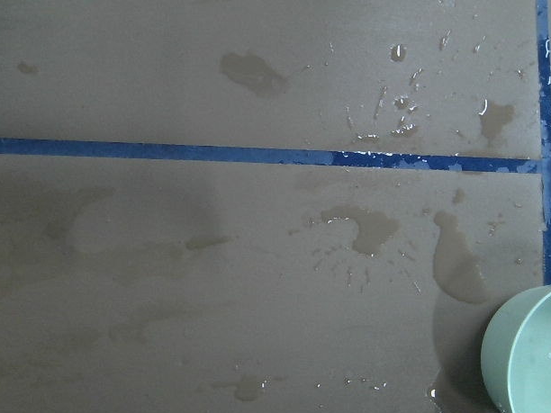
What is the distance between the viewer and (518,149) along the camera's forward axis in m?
0.305

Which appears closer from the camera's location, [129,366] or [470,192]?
[129,366]

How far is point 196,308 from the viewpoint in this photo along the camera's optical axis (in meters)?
0.267

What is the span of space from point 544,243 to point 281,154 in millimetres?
201

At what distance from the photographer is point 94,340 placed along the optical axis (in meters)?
0.257

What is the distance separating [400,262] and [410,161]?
0.070 meters

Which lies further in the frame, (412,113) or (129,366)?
(412,113)

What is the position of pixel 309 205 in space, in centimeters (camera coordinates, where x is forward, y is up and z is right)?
(28.1, 0.1, 2.3)

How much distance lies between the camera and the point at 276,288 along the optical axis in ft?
0.901

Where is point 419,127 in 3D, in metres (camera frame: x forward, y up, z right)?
(0.295, 0.056, 0.101)

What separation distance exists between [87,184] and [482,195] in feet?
0.877

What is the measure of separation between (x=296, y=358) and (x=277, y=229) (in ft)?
0.279

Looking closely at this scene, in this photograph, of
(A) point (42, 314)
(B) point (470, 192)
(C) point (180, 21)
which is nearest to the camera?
(A) point (42, 314)

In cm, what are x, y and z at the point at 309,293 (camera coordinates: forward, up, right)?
(27.7, -5.8, 2.2)

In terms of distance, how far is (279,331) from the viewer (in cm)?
27.3

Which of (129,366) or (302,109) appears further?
(302,109)

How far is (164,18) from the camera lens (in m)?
0.276

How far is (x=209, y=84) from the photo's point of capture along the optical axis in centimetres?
27.7

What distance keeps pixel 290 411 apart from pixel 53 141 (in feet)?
0.752

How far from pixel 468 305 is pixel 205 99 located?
22.9 cm

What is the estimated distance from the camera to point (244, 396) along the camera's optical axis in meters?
0.267

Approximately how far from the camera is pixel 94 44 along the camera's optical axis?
0.269 m

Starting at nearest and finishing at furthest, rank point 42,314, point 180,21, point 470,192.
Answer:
point 42,314 < point 180,21 < point 470,192
